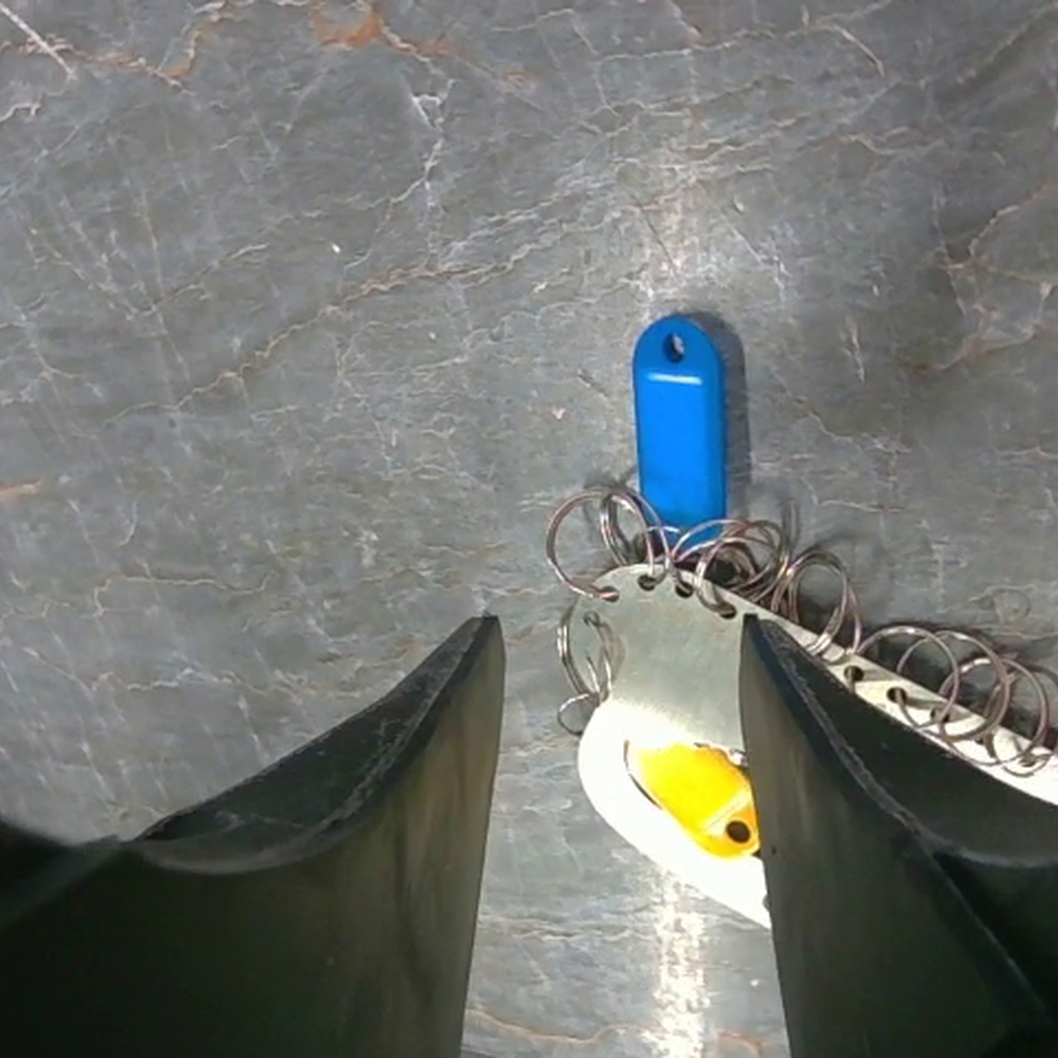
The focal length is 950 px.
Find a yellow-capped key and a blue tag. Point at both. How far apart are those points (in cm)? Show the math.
Yellow-capped key: pixel (686, 776), depth ≈ 22.6 cm
Blue tag: pixel (673, 362), depth ≈ 19.0 cm
Difference in the image plane ≈ 9.2 cm
Depth difference = 22.6 - 19.0 = 3.6 cm
Total distance = √(difference in the image plane² + depth difference²) = √(9.2² + 3.6²) = 9.9 cm
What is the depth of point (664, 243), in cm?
18.9
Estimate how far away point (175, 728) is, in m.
0.29
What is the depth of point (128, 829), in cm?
32.4
